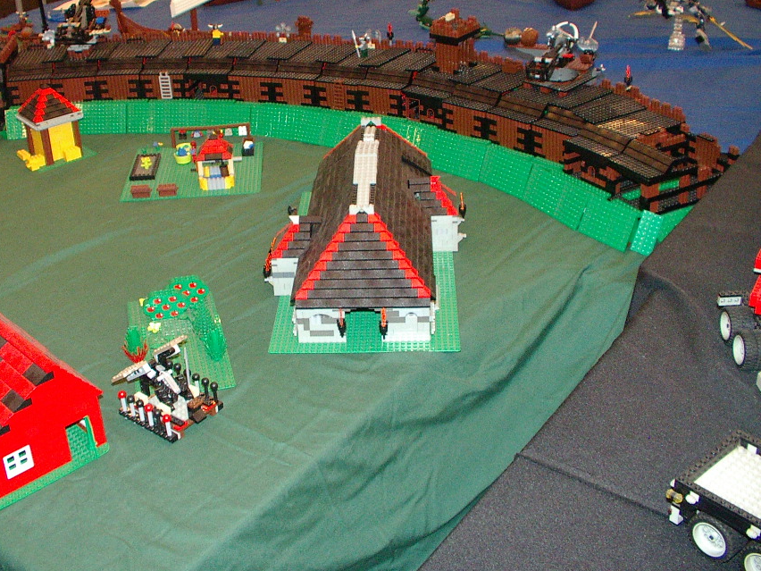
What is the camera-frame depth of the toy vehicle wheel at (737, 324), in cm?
111.4
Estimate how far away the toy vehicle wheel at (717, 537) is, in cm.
83.4
